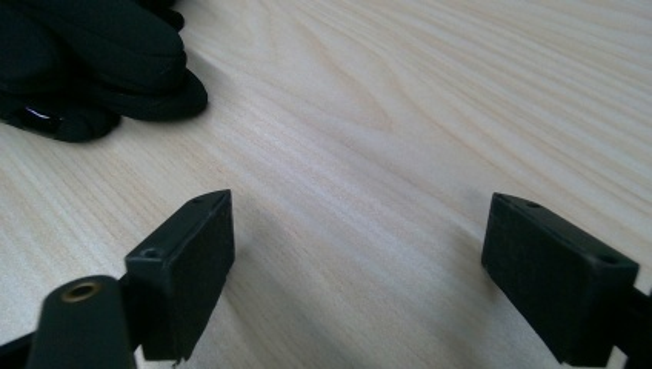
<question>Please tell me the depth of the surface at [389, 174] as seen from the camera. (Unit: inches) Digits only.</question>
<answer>4.7</answer>
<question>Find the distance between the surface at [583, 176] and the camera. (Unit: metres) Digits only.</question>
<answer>0.119</answer>
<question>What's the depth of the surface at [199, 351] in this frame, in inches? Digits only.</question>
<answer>3.7</answer>
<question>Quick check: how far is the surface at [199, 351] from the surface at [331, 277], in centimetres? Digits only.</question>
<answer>4.2</answer>
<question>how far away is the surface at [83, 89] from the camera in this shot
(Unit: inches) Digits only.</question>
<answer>4.6</answer>
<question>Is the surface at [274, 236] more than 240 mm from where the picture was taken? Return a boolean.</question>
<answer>False</answer>
